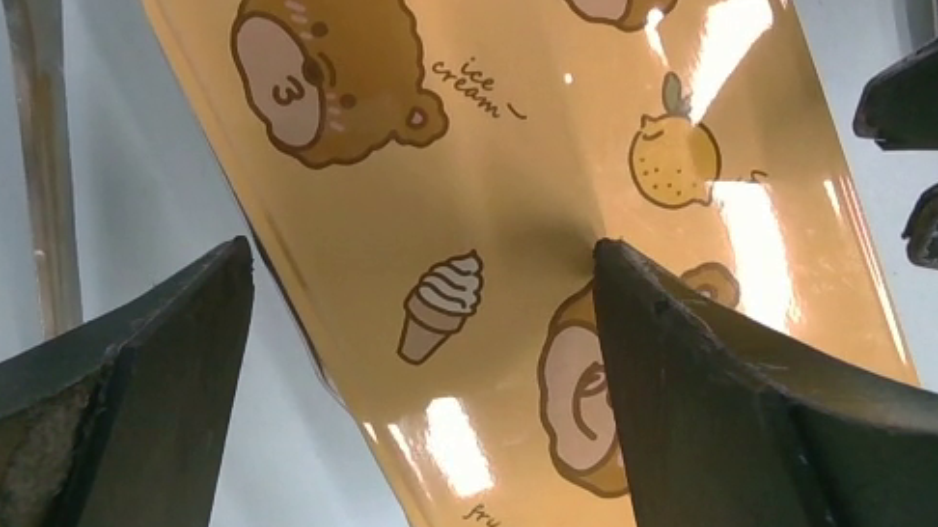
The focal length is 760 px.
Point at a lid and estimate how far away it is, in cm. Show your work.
Pixel: (496, 39)
Endpoints: (303, 324), (820, 91)
Size in pixels = √((820 - 303)² + (324 - 91)²) = 567 px
Real size ≈ 12.2 cm
Depth = focal length × real size / size in pixels = 760 × 12.2 / 567 = 16.4 cm
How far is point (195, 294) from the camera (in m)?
0.116
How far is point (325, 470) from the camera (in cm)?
22.2
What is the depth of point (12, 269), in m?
0.201
